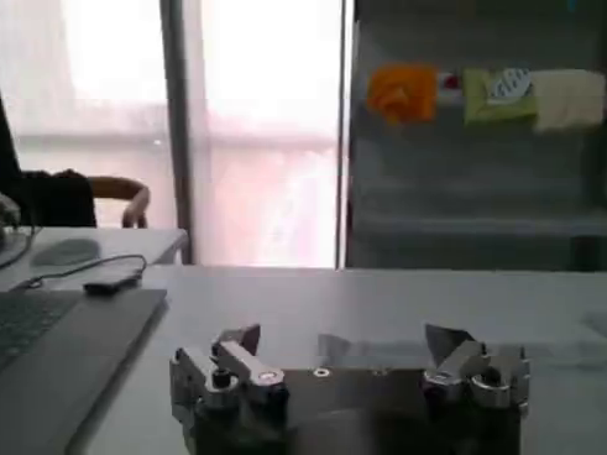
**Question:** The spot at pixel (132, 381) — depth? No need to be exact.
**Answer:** approximately 0.39 meters

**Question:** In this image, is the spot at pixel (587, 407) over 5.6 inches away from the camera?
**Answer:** yes

